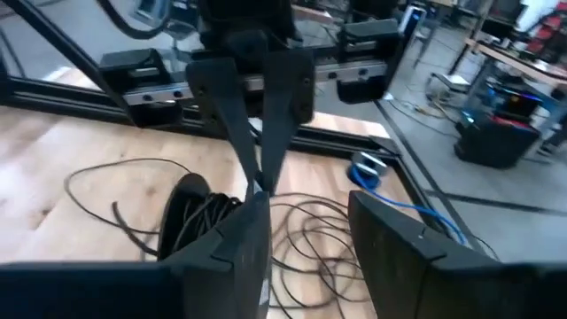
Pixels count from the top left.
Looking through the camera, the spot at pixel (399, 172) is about 57 cm away.
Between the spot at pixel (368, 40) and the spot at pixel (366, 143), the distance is 47 cm.
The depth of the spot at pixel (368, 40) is 17 cm.
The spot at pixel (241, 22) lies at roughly 18 cm from the camera.
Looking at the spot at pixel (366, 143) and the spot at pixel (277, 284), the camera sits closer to the spot at pixel (277, 284).
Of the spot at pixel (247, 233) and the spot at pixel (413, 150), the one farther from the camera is the spot at pixel (413, 150).
